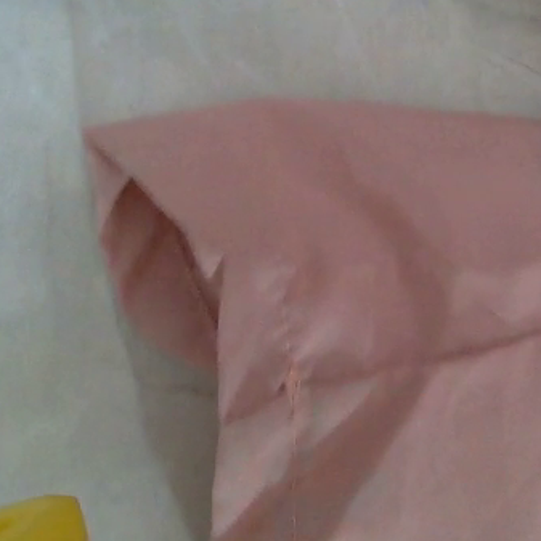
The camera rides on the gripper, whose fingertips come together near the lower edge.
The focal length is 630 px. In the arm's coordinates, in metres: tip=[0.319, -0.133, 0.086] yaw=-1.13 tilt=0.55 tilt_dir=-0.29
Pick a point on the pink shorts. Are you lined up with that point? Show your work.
Pink shorts: pixel (500, 323)
Spot straight below the gripper: (270, 465)
Offset right in the image ≈ 0.053 m
Offset up in the image ≈ 0.026 m
Image right, in the arm's axes = (cos(yaw), sin(yaw)) = (cos(-1.13), sin(-1.13)) = (0.427, -0.904)
Image up, in the arm's axes = (-sin(yaw), cos(yaw)) = (0.904, 0.427)
Move = offset right × image right + offset up × image up = 0.053 × (0.427, -0.904) + 0.026 × (0.904, 0.427) = (0.046, -0.037) m
New position = tip + move = (0.319, -0.133) + (0.046, -0.037) = (0.365, -0.170) m
Distance to move = √(0.046² + (-0.037)²) = 0.059 m
Lined up (within 0.02 m)? 0.059 ≥ 0.02, so no
